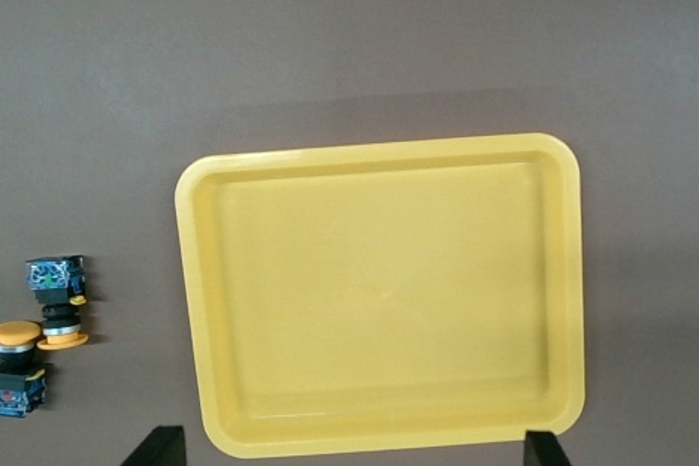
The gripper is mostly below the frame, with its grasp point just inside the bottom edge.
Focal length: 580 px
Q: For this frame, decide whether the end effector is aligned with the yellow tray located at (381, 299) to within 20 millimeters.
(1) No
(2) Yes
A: 1
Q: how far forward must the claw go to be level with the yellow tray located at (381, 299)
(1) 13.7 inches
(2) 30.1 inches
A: 1
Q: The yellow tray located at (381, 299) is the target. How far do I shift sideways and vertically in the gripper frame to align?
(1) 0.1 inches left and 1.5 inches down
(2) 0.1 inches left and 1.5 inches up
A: 1
